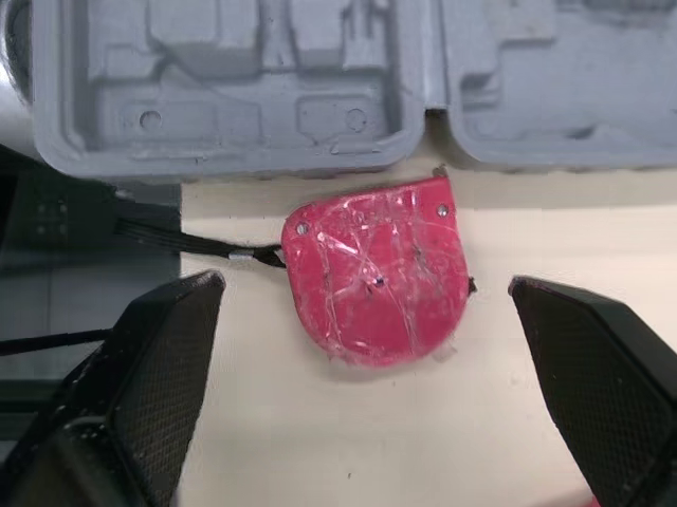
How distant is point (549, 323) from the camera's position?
0.087 m

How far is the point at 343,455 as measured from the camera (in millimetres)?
136

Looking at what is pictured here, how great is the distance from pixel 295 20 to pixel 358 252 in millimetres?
77

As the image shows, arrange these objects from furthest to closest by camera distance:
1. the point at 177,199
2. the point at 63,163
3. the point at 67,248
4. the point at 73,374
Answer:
the point at 67,248 → the point at 177,199 → the point at 63,163 → the point at 73,374

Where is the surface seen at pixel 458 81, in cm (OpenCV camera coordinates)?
(3.8, -5.5, 13.1)

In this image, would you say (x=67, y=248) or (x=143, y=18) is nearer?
(x=143, y=18)

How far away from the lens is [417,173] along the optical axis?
143 mm

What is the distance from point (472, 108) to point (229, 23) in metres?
0.083

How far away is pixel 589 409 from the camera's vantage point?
7.3 centimetres

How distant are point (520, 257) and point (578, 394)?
0.073m

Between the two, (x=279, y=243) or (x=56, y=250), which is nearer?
(x=279, y=243)

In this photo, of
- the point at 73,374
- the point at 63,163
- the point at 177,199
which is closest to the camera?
the point at 73,374

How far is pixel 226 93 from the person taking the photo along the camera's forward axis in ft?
0.451

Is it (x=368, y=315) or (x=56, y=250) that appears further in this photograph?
(x=56, y=250)

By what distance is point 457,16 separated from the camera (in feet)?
0.438

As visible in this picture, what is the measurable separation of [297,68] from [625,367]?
0.123 metres

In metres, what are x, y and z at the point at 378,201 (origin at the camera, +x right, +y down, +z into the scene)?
(0.012, -0.017, 0.131)

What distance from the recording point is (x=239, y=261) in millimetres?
139

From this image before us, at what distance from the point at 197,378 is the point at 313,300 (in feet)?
0.163

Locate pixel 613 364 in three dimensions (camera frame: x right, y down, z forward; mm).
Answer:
(44, 18, 66)

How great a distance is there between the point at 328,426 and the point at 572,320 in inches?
3.44

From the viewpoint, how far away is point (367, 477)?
0.136m

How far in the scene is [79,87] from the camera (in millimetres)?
128
